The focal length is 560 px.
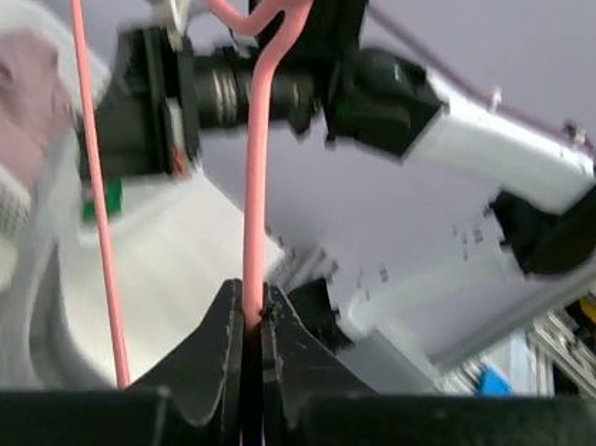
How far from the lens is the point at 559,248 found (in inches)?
21.01

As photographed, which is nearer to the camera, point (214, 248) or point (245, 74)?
point (245, 74)

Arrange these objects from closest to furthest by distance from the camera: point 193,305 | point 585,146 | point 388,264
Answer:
point 585,146 → point 388,264 → point 193,305

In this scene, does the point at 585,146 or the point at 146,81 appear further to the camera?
the point at 585,146

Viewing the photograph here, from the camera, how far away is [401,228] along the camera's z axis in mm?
921

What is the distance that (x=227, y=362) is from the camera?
3.58 inches

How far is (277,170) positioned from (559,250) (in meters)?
0.52

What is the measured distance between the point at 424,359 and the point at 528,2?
568 mm

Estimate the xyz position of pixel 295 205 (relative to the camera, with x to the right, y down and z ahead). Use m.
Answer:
(-0.005, -0.029, 0.967)

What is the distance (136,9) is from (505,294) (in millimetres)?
769

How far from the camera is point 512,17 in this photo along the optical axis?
2.395 ft

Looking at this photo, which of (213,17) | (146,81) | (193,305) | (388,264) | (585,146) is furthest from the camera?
(213,17)

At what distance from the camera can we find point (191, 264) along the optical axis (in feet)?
2.46

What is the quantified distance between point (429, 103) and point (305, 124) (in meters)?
0.09

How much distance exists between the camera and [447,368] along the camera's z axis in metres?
0.96

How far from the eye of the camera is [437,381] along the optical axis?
0.93 metres

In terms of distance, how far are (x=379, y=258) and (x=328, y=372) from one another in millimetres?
877

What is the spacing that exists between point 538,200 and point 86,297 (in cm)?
47.3

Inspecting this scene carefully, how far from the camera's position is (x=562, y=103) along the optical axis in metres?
0.75

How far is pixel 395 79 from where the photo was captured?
1.327 feet

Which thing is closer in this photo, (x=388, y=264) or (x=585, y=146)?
(x=585, y=146)

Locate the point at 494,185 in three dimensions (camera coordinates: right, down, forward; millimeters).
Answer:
(290, -55, 842)

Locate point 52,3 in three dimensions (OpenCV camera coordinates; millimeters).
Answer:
(-450, -401, 984)
